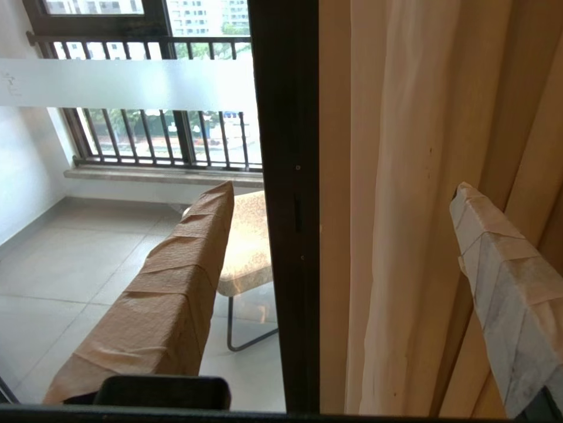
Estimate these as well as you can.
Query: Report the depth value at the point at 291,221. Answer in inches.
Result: Maybe 23.7 inches.
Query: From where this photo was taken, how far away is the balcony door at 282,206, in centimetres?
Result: Maybe 60.2 centimetres.
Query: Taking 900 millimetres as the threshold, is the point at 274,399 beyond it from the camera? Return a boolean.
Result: true
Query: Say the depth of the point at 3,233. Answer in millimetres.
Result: The depth is 2299 millimetres.
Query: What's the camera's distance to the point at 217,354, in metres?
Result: Its depth is about 1.589 metres.
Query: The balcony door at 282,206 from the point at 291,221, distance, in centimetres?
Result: Somewhere around 2.8 centimetres.
